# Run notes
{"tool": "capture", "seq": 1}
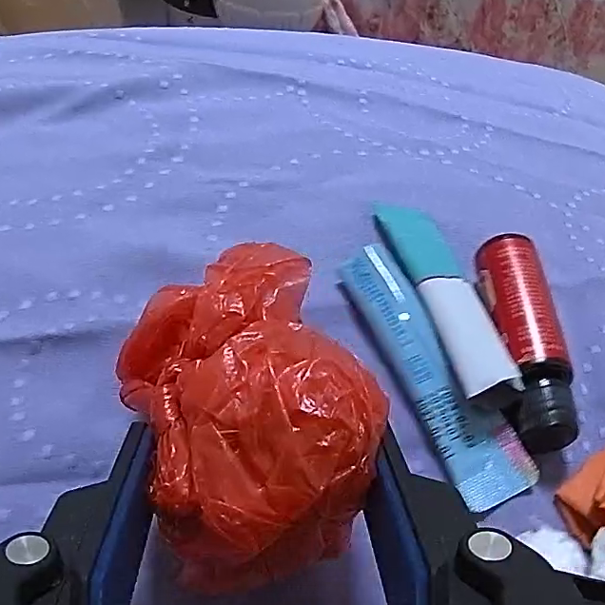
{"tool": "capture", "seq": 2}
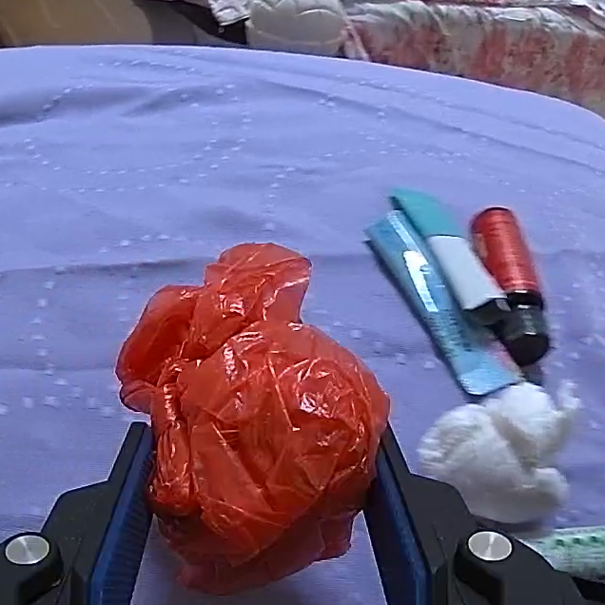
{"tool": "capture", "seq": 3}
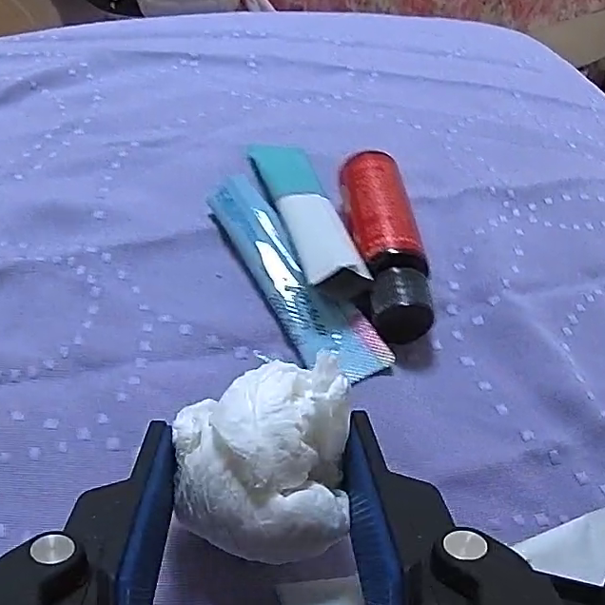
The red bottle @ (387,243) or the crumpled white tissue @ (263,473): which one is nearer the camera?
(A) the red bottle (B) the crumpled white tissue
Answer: B
